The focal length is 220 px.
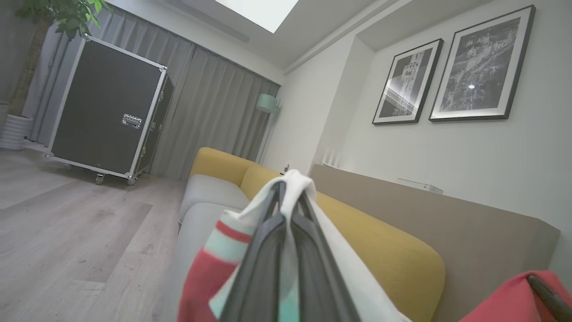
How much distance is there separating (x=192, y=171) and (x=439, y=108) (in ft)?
8.265

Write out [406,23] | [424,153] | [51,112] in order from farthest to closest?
[51,112], [406,23], [424,153]

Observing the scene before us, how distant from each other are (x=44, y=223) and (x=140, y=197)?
94.7 centimetres

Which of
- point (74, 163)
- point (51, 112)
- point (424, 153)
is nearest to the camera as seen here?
point (424, 153)

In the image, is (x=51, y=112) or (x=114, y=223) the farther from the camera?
(x=51, y=112)

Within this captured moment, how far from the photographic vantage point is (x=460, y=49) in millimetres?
1304

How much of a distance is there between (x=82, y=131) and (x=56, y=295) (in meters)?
1.718

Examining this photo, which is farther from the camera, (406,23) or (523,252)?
(406,23)

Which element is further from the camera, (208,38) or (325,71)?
(208,38)

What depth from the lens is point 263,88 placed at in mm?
3696

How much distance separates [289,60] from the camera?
339.2 cm

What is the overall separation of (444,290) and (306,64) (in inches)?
113.95

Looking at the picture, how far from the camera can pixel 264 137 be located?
3731 mm

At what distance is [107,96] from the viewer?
6.452ft

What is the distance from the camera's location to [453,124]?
4.123 ft

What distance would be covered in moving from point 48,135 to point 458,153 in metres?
4.176

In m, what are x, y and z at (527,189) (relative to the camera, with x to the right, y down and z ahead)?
(1.029, 0.083, 0.874)

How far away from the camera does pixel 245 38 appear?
3.217 m

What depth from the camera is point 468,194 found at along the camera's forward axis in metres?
1.076

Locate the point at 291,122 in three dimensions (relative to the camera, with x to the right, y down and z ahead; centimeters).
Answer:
(6.9, -62.1, 281.3)

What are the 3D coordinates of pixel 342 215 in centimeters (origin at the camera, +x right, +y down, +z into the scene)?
(27.8, 22.2, 106.9)

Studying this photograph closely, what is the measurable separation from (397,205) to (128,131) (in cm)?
238.1

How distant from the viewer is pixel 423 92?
1.475m
